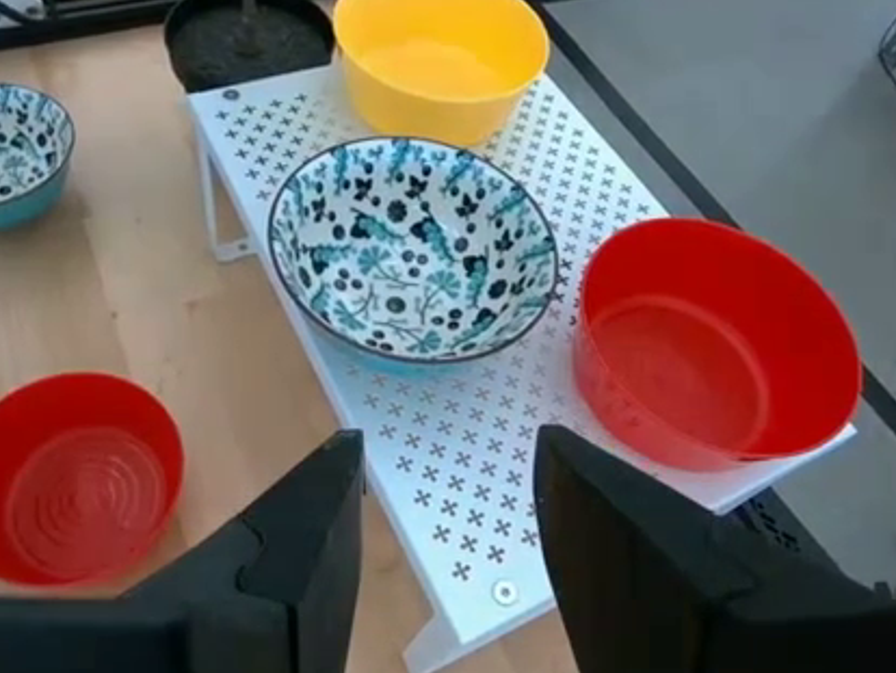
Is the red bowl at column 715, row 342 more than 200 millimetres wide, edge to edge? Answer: no
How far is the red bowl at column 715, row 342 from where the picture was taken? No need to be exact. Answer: approximately 335 millimetres
